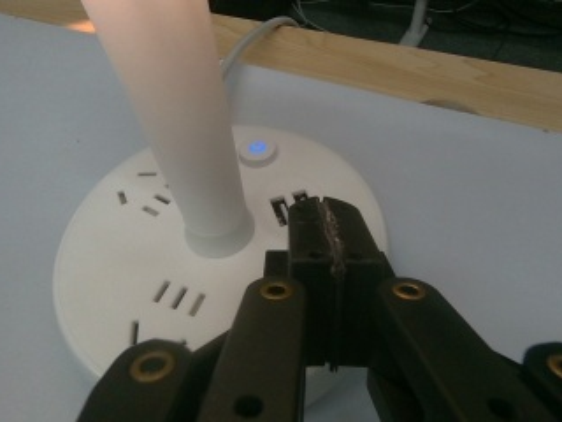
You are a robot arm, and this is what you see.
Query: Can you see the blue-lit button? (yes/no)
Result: Yes
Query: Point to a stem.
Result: (183, 115)
